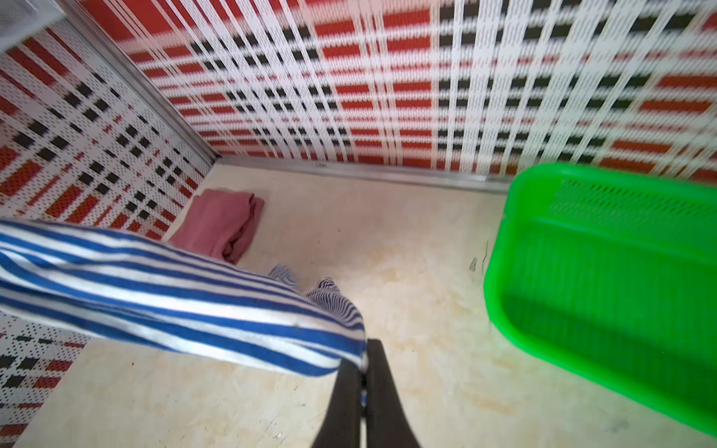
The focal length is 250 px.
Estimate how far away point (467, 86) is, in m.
0.411
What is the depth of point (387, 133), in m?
0.543
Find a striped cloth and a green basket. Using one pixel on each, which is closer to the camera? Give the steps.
Striped cloth: pixel (95, 282), depth ≈ 12.5 cm
Green basket: pixel (601, 277), depth ≈ 37.6 cm
Compare the depths: 12.5 < 37.6
Closer: striped cloth
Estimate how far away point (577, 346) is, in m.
0.342
